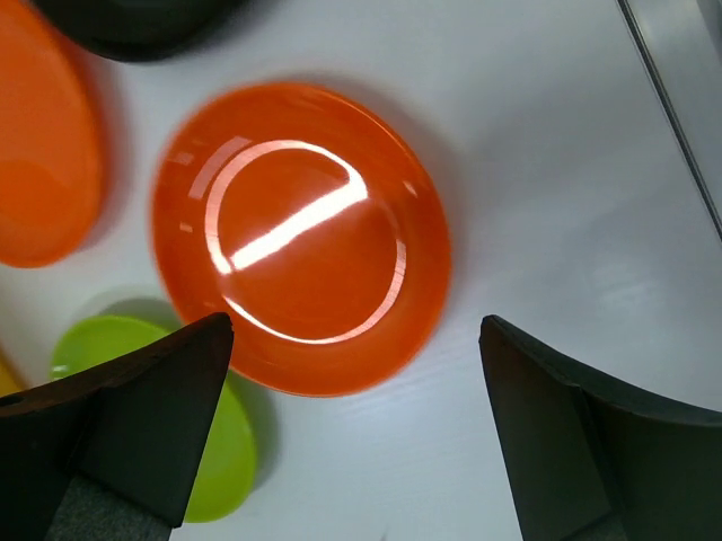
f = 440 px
In a left-to-right scan of the image, is the black plate at <129, 30> met before or after the midpoint? -> Before.
Should a rope on the black plate at <129, 30> be pulled rightwards to centre it in the frame? -> Yes.
